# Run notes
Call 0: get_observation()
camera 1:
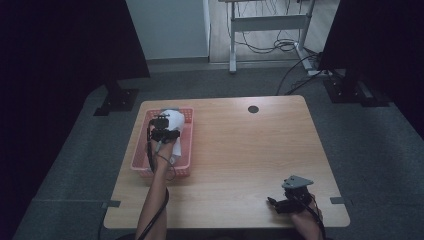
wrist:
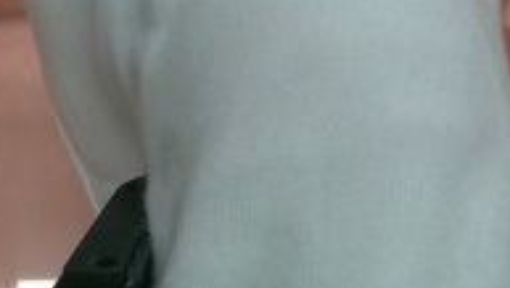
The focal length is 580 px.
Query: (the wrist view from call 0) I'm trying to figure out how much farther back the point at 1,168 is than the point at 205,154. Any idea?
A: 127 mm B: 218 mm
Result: A
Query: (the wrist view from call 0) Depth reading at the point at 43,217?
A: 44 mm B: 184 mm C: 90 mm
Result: B
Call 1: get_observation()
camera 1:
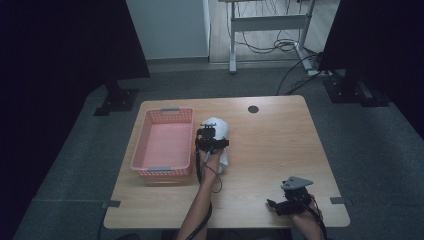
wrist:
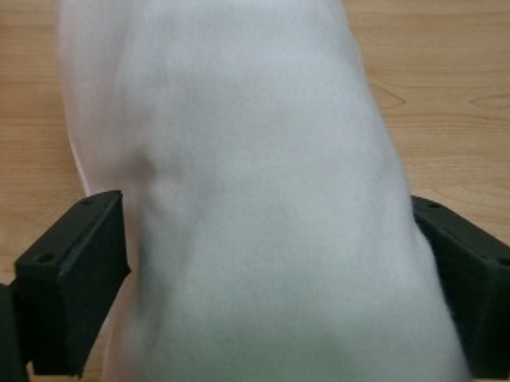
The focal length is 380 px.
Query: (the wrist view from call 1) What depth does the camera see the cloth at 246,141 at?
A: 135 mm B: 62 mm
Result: B
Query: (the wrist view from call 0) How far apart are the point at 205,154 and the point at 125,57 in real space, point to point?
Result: 24 mm
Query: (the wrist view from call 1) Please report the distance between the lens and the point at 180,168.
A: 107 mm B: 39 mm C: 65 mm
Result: C
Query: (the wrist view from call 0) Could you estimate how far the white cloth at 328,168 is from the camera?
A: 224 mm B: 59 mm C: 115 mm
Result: B
